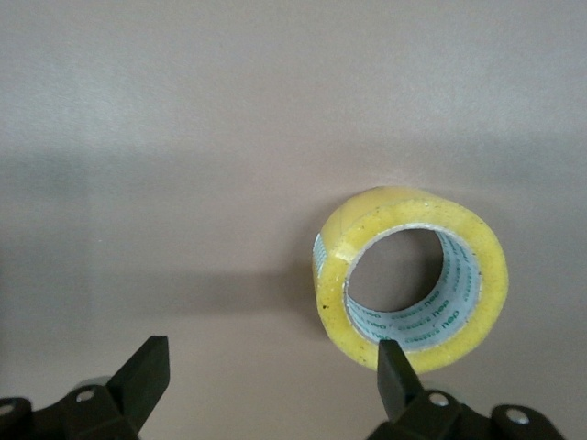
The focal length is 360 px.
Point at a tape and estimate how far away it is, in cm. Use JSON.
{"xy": [438, 329], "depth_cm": 21.7}
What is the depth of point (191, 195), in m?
0.237
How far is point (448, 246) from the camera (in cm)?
22.5
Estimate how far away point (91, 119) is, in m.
0.224
